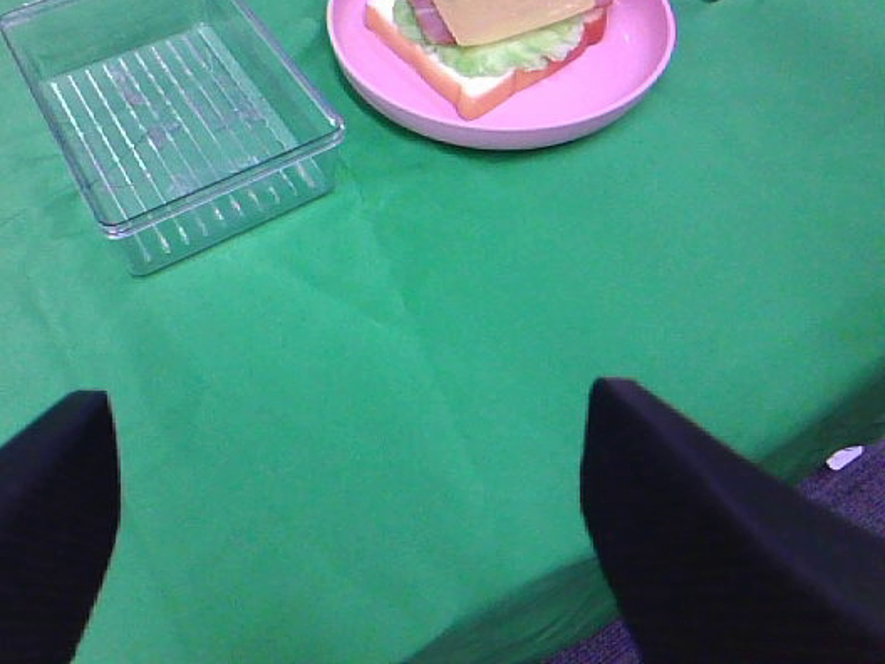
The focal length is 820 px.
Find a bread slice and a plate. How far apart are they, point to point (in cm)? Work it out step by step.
Bread slice: at (473, 94), depth ≈ 48.0 cm
Plate: at (592, 93), depth ≈ 49.9 cm
Offset across the image ≈ 7.4 cm
Depth offset = 49.9 - 48.0 = 1.9 cm
Straight-line distance = √(offset across the image² + depth offset²) = √(7.4² + 1.9²) = 7.6 cm
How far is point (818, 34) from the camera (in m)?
0.54
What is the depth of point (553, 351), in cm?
39.9
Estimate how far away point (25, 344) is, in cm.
40.8
